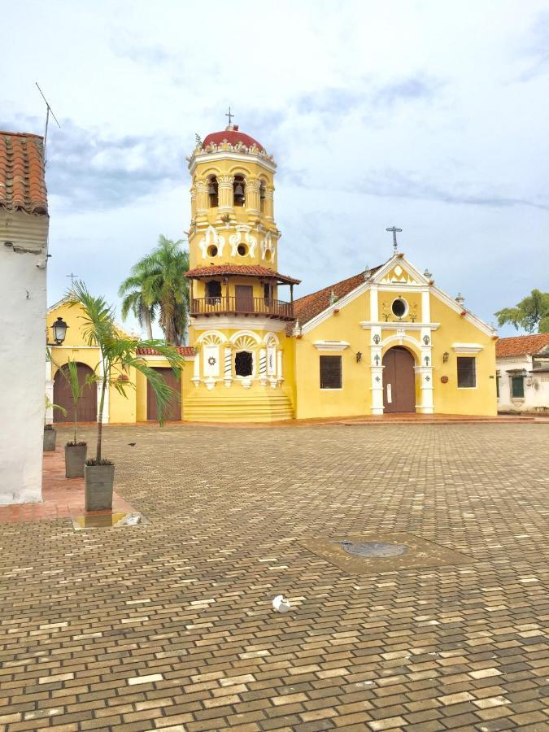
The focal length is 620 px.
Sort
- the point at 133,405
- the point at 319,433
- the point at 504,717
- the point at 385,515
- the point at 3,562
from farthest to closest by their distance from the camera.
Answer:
the point at 133,405
the point at 319,433
the point at 385,515
the point at 3,562
the point at 504,717

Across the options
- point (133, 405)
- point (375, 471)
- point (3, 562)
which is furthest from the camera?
point (133, 405)

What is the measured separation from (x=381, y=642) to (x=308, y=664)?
0.57m

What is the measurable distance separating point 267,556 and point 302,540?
717 millimetres

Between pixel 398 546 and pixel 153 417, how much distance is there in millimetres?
24673

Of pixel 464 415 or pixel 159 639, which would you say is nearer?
pixel 159 639

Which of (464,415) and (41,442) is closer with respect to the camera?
(41,442)

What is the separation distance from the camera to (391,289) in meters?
31.8

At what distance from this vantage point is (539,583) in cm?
520

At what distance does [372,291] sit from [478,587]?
27207 mm

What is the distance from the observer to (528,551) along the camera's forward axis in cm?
621

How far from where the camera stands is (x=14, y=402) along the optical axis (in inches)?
347

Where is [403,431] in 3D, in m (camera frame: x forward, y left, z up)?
(22.91, -4.79, -2.43)

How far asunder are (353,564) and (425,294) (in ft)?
92.1

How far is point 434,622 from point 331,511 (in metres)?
3.86

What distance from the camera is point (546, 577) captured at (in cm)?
537

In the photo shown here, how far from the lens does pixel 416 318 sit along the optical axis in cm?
3219

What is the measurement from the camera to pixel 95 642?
412cm

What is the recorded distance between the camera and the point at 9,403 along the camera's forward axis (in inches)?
346

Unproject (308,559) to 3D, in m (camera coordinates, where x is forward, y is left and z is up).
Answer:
(6.02, -0.33, -1.88)

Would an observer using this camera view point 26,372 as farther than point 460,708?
Yes

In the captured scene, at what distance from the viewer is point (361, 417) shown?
29.5 meters

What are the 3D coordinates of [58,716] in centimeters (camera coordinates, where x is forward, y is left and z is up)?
(320, 112, -182)
